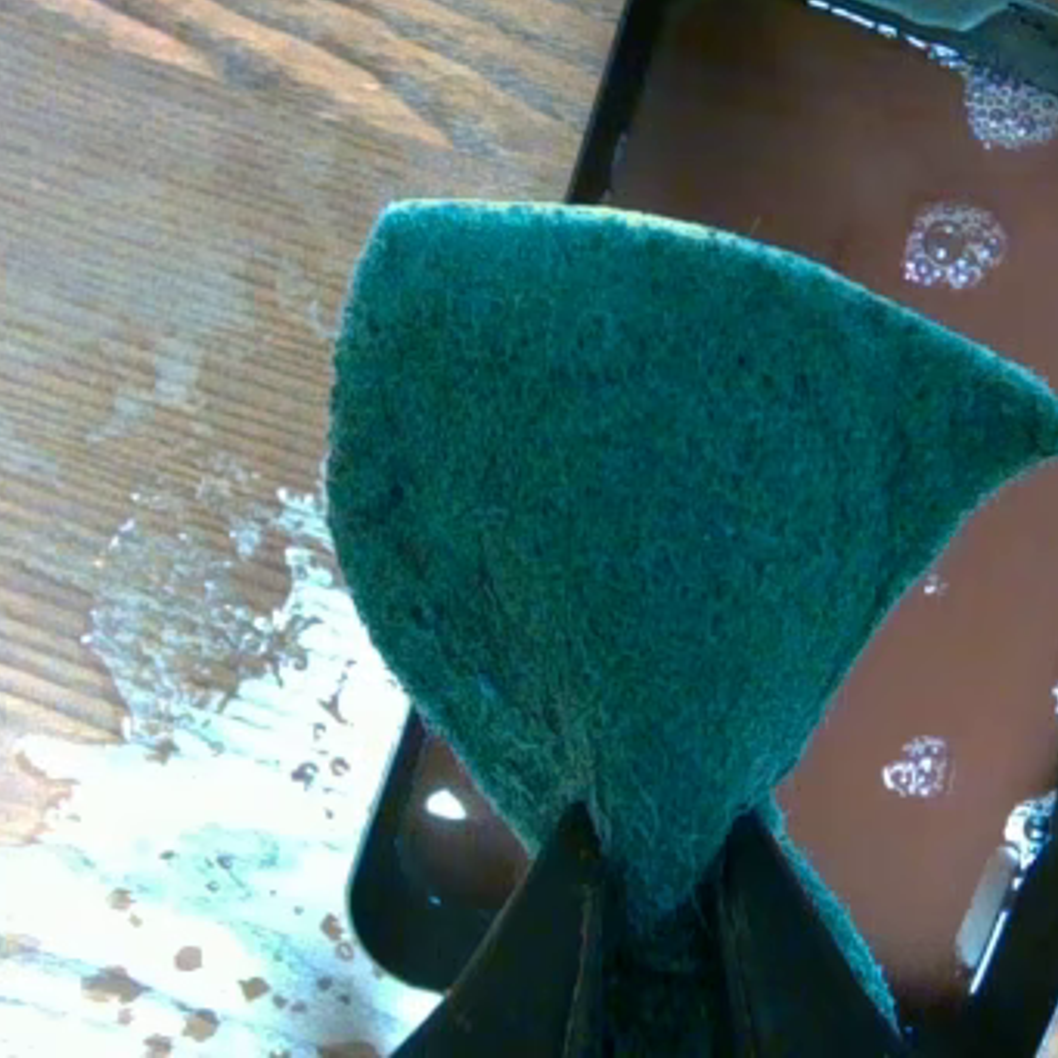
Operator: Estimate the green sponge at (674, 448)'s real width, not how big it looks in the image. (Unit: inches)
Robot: 2
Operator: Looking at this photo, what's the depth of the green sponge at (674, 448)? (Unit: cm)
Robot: 9
